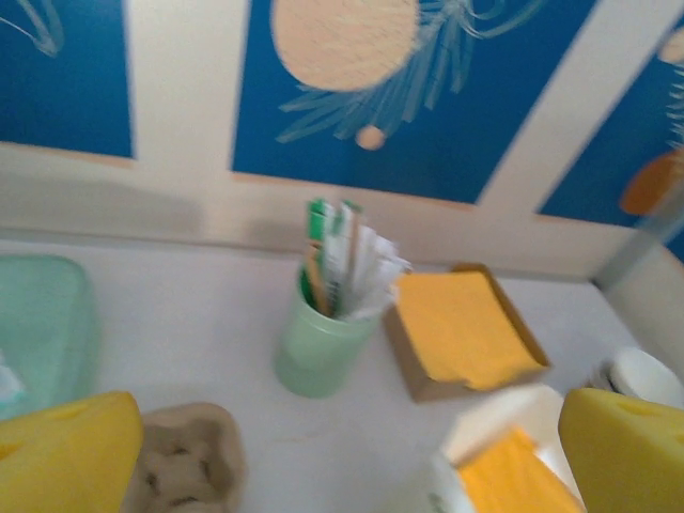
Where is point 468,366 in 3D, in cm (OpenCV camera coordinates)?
(17.2, 15.1, 57.3)

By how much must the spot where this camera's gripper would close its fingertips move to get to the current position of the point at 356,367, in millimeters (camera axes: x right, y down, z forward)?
(17, 118, 483)

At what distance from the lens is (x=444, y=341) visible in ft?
1.960

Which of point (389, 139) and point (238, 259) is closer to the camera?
point (389, 139)

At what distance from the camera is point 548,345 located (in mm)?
710

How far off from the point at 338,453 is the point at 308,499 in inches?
2.39

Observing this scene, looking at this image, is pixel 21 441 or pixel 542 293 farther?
pixel 542 293

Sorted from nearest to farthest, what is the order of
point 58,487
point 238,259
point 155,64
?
1. point 58,487
2. point 155,64
3. point 238,259

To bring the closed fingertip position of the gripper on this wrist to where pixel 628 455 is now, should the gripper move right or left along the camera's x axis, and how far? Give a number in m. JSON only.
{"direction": "right", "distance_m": 0.048}

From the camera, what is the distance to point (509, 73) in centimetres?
56.6

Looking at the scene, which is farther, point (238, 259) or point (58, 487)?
point (238, 259)

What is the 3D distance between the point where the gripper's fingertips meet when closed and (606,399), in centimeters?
5.2

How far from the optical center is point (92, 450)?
78mm

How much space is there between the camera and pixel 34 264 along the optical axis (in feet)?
1.473

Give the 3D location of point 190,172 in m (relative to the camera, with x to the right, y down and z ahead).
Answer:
(-0.215, -0.118, 0.594)

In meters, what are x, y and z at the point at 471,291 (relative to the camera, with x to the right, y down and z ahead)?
(0.212, 0.058, 0.689)

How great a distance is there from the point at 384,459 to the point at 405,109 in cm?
45.2

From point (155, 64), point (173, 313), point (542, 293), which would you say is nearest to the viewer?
point (155, 64)

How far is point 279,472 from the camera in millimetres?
452

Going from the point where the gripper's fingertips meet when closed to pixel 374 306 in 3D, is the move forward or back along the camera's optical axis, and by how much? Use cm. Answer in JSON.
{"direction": "forward", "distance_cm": 31.2}

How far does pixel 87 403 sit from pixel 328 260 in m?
0.388

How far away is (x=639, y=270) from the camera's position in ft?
2.828

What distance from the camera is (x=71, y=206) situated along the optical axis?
23.52 inches

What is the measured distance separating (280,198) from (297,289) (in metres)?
0.247

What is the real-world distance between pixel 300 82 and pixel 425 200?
0.288 meters

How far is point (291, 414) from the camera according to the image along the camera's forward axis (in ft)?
1.650

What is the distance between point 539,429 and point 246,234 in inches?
20.28
